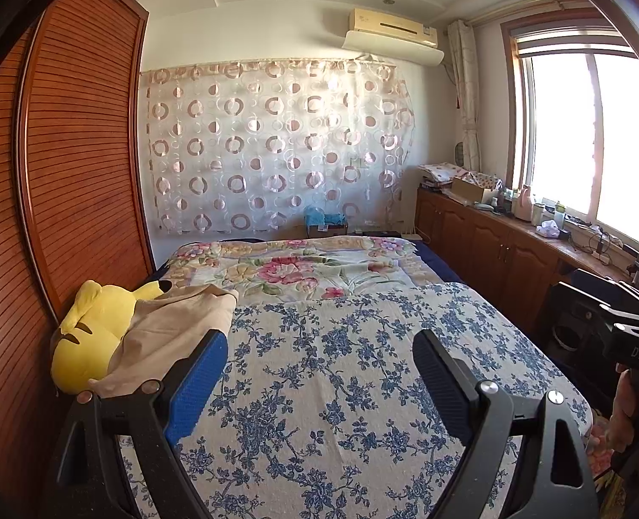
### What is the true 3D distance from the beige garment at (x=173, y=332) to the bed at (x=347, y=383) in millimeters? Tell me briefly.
About 254 millimeters.

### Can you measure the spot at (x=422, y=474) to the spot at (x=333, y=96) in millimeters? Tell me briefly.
Around 2174 millimeters.

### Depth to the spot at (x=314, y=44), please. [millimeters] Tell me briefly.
The depth is 1564 millimeters.

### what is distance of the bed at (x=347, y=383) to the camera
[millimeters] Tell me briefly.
The camera is 312 millimeters from the bed at (x=347, y=383).

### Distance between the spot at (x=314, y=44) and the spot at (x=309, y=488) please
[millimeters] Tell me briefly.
Looks like 2368 millimeters.

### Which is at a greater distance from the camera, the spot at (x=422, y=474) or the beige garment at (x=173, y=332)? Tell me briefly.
The beige garment at (x=173, y=332) sits farther back.

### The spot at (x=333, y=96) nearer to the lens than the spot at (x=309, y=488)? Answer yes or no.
no

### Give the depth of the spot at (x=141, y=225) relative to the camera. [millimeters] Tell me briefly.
That's 1026 millimeters.

